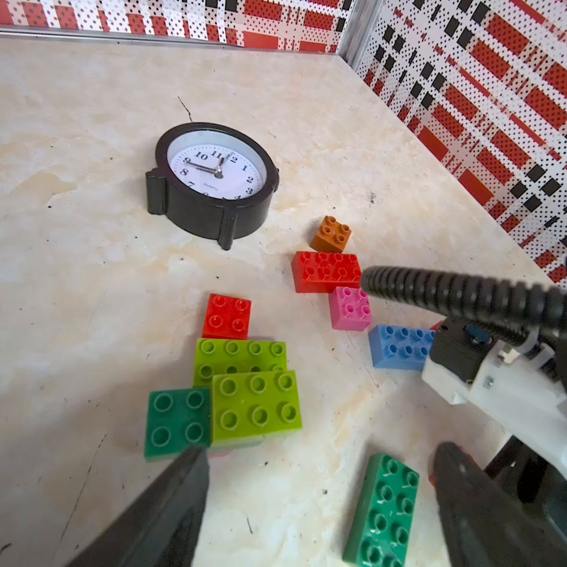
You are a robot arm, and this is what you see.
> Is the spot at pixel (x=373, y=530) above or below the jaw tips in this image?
below
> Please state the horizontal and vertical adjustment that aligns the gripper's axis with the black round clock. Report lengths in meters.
left 0.097, up 0.032
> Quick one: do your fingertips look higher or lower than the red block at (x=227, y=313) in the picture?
lower
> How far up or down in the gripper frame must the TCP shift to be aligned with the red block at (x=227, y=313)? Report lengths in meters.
down 0.041
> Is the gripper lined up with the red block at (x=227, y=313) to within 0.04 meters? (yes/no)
no
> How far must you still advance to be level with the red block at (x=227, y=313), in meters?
0.140
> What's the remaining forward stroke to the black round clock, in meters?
0.234
